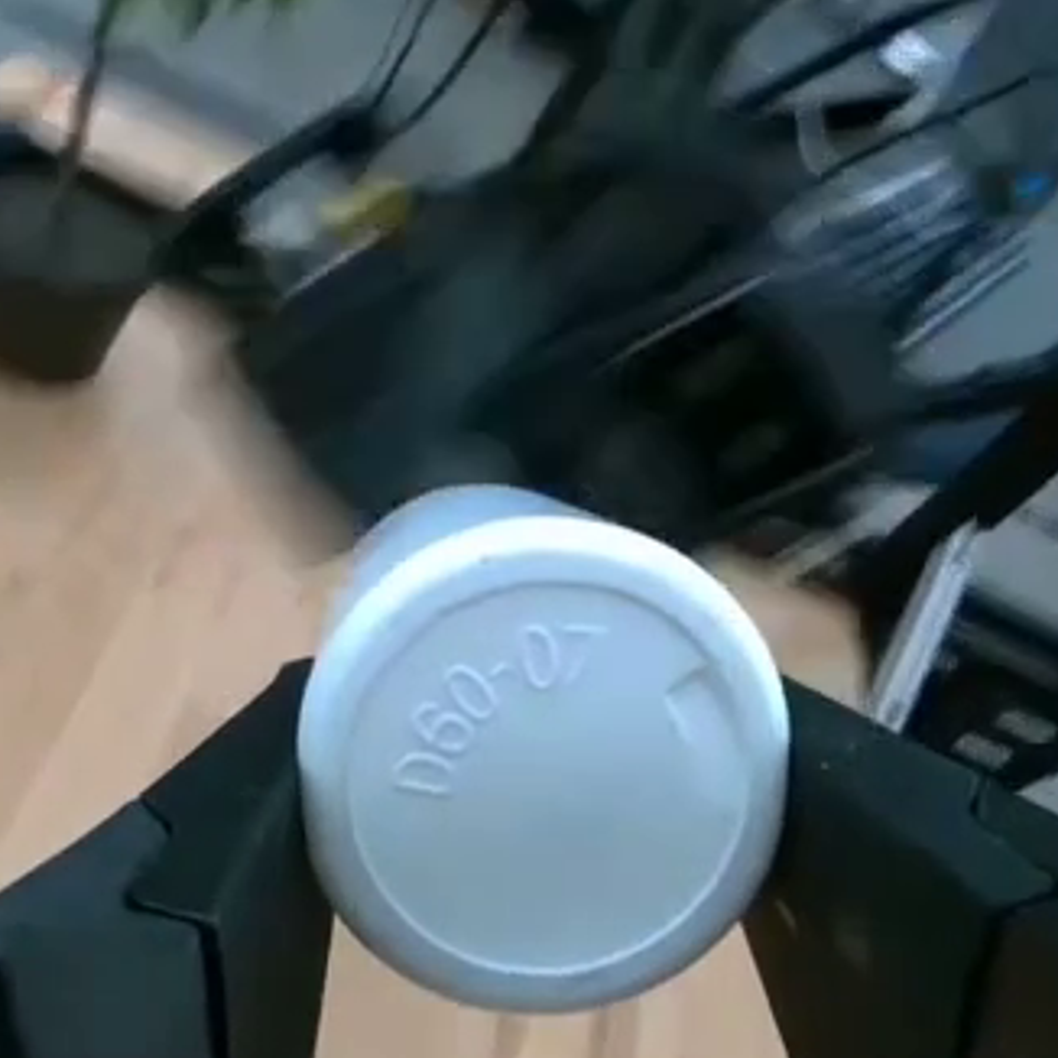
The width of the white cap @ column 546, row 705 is 38 mm.
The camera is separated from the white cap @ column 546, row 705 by 83 mm.
